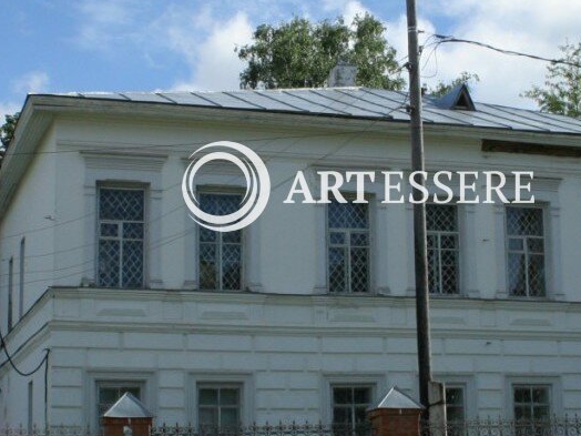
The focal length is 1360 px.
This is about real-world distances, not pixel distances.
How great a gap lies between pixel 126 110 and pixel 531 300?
280 inches

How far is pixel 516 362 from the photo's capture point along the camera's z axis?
2145cm

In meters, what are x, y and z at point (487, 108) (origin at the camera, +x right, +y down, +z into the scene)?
(3.54, -1.98, 24.30)

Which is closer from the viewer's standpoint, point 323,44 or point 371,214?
point 371,214

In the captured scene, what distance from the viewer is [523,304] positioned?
21595mm

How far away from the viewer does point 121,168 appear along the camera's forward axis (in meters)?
20.1

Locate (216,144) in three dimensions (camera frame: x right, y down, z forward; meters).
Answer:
(-1.11, -1.10, 20.52)

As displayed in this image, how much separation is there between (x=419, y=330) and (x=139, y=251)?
18.1 ft

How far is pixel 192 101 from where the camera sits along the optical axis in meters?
20.8

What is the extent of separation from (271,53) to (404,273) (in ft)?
67.7

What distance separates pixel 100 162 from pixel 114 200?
614 mm

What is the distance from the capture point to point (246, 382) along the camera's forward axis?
2012 centimetres

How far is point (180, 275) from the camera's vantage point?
20085mm

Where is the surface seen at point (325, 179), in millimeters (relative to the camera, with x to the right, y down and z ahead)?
(543, -602, 21023)

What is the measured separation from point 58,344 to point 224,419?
2719 mm

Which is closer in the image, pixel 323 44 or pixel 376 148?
pixel 376 148

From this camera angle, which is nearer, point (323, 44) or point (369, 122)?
point (369, 122)

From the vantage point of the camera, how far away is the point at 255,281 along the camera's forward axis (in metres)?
20.4

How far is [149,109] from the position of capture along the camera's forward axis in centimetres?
1986

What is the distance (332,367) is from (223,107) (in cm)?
424

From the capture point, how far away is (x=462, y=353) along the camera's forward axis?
21.2 metres
